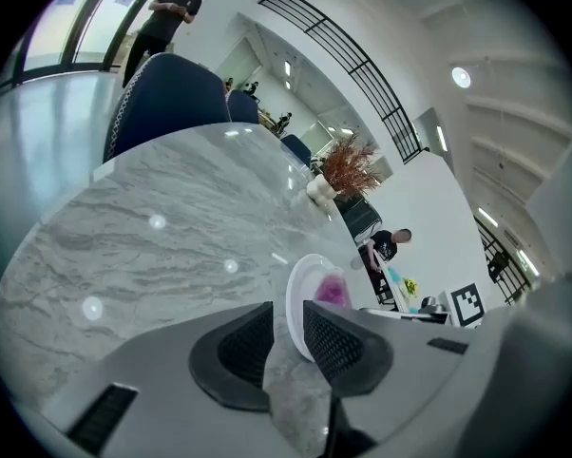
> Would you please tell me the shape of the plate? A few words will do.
Round, with a curved rim
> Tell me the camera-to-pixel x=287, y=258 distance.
Roughly 204 mm.
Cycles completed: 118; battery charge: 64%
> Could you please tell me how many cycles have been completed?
118 cycles have been completed.
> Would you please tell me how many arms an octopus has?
An octopus has eight arms.
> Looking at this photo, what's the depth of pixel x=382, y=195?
Roughly 3567 mm.
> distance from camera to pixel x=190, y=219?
Roughly 129 mm.
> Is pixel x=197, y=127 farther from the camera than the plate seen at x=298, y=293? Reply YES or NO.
YES.
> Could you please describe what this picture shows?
A wide-angle view from a gripper over a marble-patterned table in a bright, high-ceilinged room, with chairs, a dried reddish plant and some people in the background.
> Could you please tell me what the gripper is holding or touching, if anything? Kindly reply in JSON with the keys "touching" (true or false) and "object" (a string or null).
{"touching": true, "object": "white plate"}
